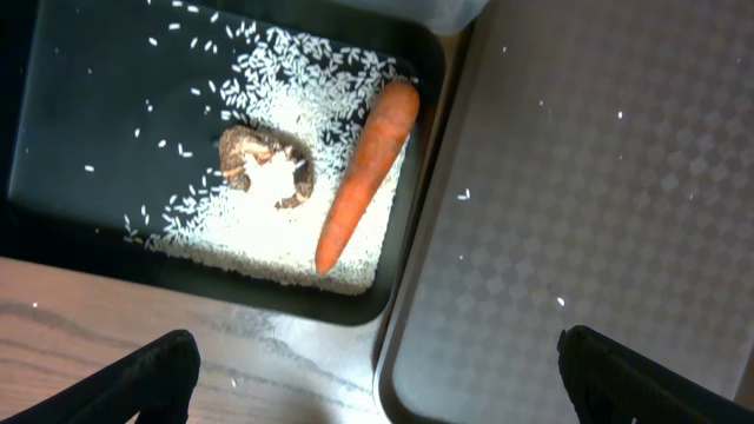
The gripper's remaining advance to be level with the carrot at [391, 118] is 16.2 cm.
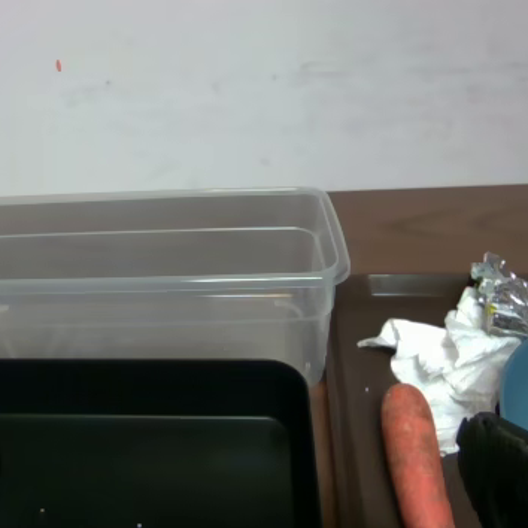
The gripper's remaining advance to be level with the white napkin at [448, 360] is 18.9 cm.
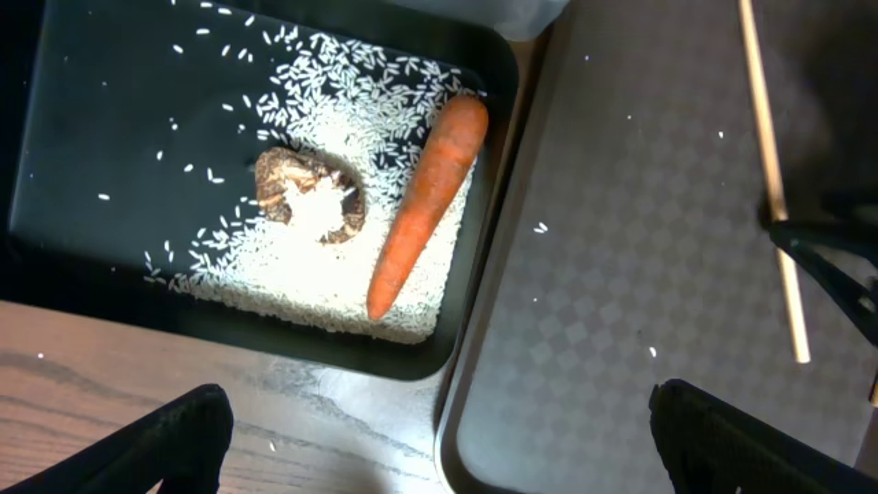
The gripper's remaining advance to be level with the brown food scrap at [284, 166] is 15.8 cm.
